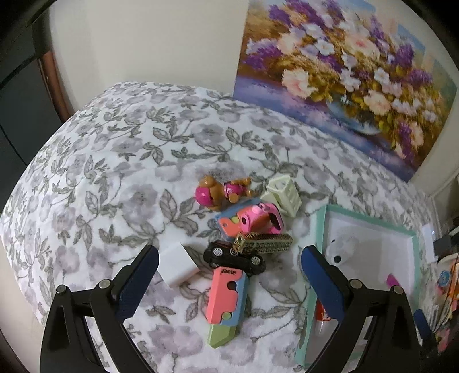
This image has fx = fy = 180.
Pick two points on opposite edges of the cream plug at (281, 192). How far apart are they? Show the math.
Physical size ≈ 5.8 cm
Edges: (268, 181), (299, 208)
Size in the image = √((299 - 268)² + (208 - 181)²) = 41 px
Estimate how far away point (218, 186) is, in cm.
22.7
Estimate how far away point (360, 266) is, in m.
0.209
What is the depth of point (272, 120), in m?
0.371
